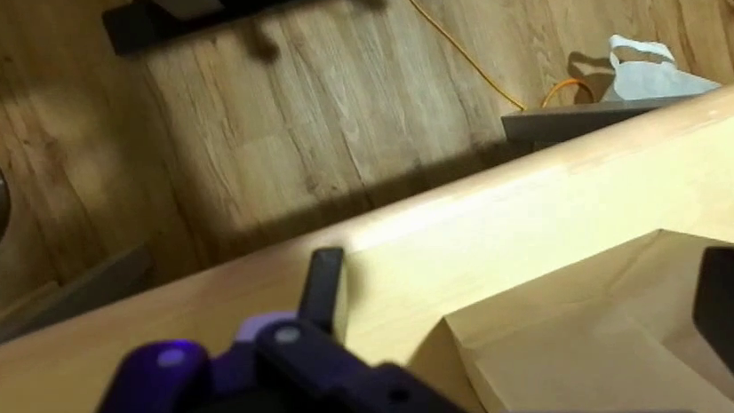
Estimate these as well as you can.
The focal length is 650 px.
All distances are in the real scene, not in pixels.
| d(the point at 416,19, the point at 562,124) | 41.7 cm. |
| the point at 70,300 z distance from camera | 85.4 cm. |
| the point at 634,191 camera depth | 57.6 cm. |
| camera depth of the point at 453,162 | 134.5 cm. |
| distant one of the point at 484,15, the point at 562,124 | The point at 484,15. |
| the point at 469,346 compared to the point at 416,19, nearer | The point at 469,346. |
